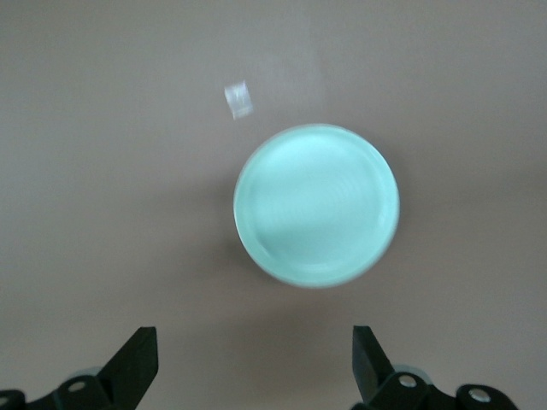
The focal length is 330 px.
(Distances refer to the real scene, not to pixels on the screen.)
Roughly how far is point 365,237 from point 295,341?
164mm

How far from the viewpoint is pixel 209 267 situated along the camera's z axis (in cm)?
39.7

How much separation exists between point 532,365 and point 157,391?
1.661ft

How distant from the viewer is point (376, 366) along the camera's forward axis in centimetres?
11.5

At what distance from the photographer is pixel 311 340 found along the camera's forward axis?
0.426 m

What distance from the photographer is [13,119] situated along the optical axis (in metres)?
0.348

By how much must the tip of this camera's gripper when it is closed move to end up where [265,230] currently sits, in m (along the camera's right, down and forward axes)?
(-0.002, -0.038, 0.209)

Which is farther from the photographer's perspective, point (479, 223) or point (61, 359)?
point (61, 359)

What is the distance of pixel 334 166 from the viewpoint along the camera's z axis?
0.360m

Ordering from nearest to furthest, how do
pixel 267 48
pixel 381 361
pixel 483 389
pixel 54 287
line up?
1. pixel 483 389
2. pixel 381 361
3. pixel 267 48
4. pixel 54 287

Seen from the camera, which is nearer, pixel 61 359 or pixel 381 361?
pixel 381 361

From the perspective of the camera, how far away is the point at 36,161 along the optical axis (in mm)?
359

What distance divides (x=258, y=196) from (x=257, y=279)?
106 millimetres

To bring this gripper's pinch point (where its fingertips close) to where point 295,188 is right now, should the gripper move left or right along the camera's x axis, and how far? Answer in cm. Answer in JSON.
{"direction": "right", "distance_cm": 3.1}

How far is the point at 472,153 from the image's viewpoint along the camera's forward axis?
0.369m

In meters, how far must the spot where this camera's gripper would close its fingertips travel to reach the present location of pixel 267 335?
0.277

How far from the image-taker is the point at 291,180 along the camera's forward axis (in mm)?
362

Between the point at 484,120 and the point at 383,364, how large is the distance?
34.5cm

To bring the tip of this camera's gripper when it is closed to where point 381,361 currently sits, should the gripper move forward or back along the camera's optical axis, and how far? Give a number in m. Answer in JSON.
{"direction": "back", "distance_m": 0.047}

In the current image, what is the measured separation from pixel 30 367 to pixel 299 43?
516 mm

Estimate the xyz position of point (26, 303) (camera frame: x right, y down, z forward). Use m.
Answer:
(-0.307, 0.117, 0.403)

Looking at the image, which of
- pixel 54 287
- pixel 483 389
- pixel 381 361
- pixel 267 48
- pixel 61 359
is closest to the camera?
pixel 483 389

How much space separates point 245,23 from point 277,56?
0.146 ft

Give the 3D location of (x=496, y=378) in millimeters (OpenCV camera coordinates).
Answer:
(300, 232, 448)

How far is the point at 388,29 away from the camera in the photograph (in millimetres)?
334

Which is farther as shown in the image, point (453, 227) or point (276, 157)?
point (453, 227)

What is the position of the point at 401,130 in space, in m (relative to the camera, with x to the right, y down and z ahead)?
(0.137, -0.086, 0.361)
